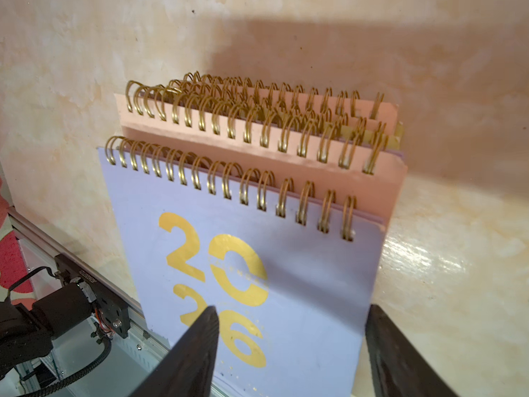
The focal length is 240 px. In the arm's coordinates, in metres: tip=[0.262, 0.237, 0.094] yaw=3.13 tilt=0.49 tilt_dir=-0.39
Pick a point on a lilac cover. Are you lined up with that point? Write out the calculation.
Lilac cover: at (260, 265)
Spot straight below the gripper: (303, 299)
Gap right in the image ≈ -0.021 m
Gap up in the image ≈ 0.011 m
Image right, in the arm's axes = (cos(yaw), sin(yaw)) = (cos(3.13), sin(3.13)) = (-1.000, 0.012)
Image up, in the arm's axes = (-sin(yaw), cos(yaw)) = (-0.012, -1.000)
Move = gap right · image right + gap up · image up = -0.021 · (-1.000, 0.012) + 0.011 · (-0.012, -1.000) = (0.021, -0.011) m
Target = tip + move = (0.262, 0.237) + (0.021, -0.011) = (0.283, 0.226) m
Distance to move = √(0.021² + (-0.011)²) = 0.024 m
Lined up (within 0.02 m)? 0.024 ≥ 0.02, so no
